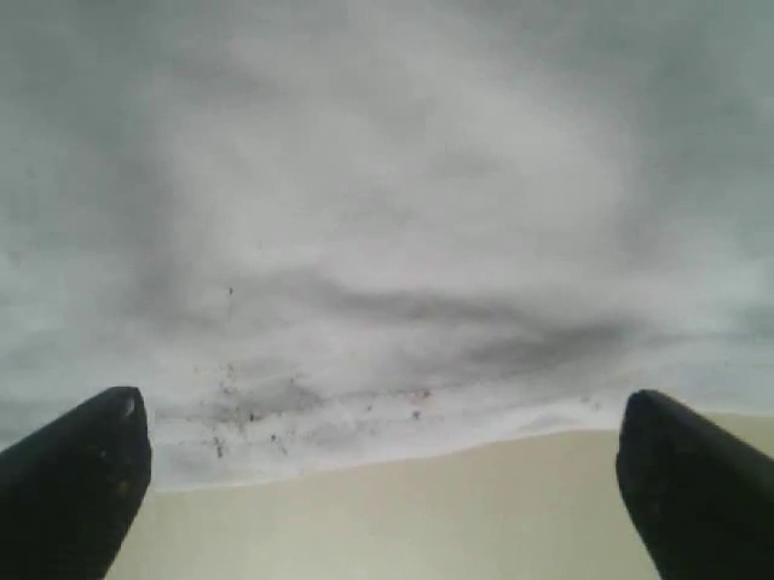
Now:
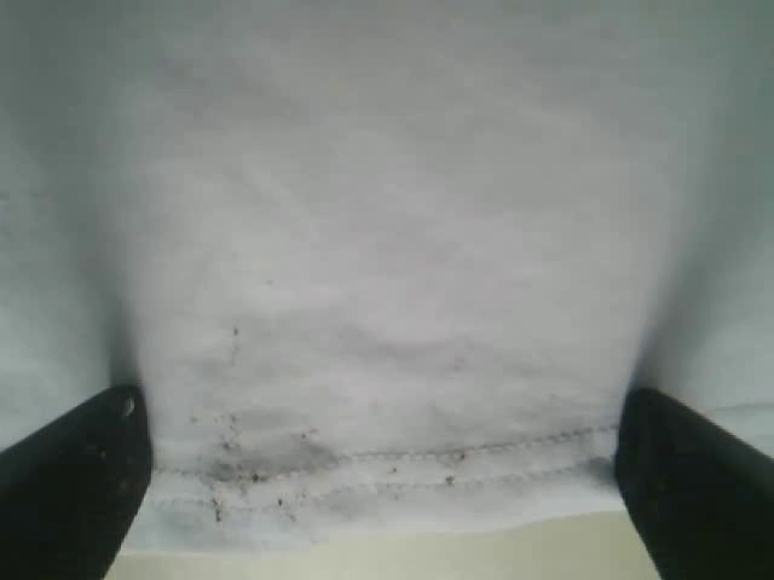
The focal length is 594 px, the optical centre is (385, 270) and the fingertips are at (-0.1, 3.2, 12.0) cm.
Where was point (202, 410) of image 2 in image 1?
[203, 362]
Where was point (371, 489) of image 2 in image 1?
[351, 425]
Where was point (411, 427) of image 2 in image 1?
[384, 369]
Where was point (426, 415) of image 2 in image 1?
[396, 358]
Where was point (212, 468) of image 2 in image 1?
[213, 411]
